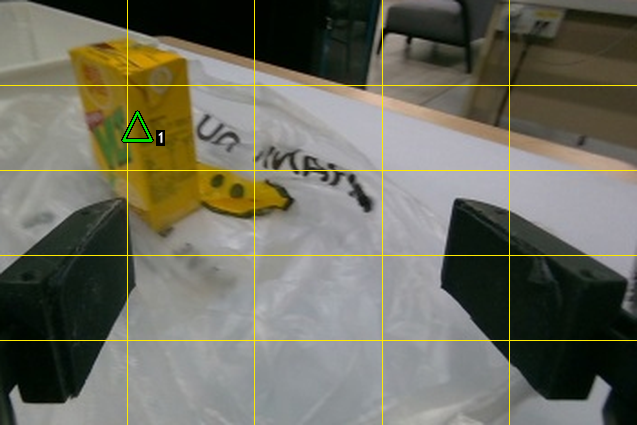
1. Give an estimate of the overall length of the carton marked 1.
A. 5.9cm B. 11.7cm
B. 11.7cm
